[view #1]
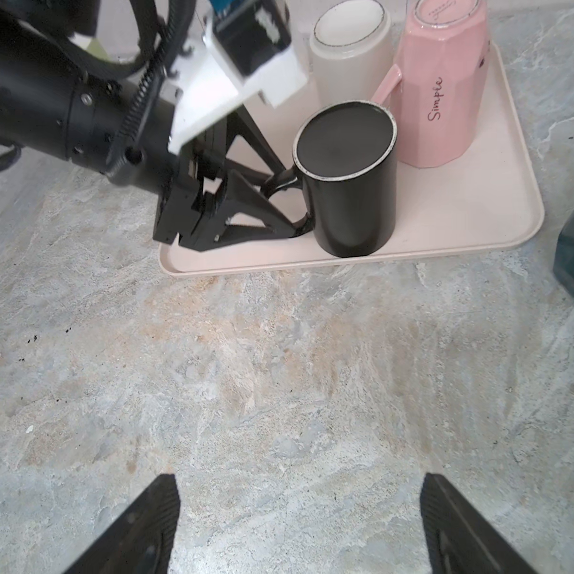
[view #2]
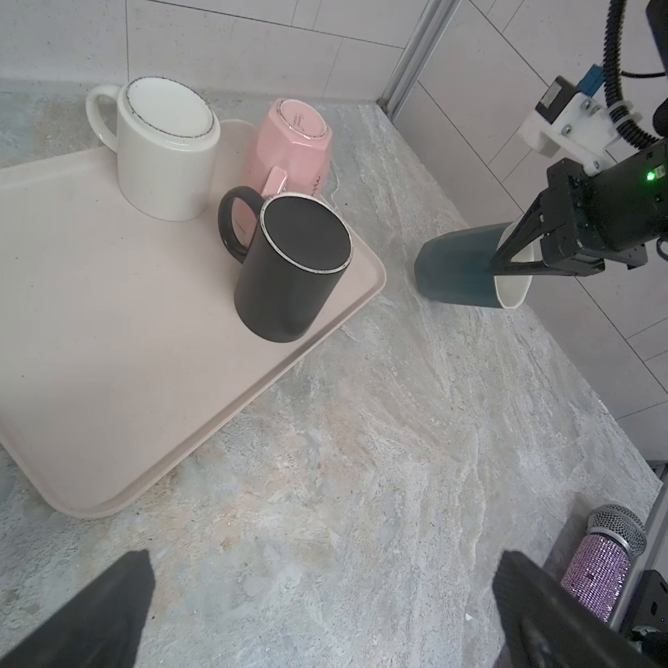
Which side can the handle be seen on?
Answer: Left.
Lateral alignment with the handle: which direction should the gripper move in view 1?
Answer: Right.
